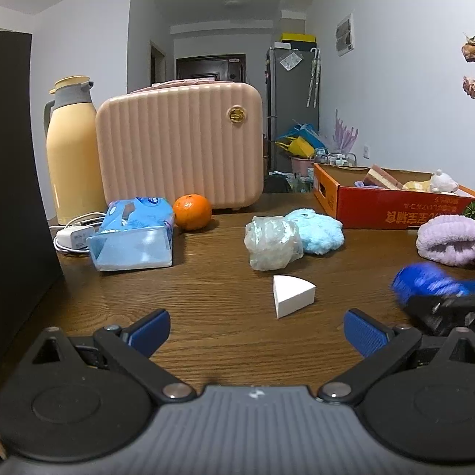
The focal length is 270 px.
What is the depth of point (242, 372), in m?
0.186
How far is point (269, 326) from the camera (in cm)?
23.2
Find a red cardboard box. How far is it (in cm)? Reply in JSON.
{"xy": [398, 213], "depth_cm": 41.0}
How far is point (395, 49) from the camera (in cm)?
117.1
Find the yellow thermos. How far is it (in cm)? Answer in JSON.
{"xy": [71, 157], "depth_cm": 41.6}
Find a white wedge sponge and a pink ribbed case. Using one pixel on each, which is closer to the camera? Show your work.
White wedge sponge: at (292, 296), depth ~ 23.9 cm
Pink ribbed case: at (181, 146), depth ~ 43.1 cm
Depths: 23.9 < 43.1
Answer: white wedge sponge
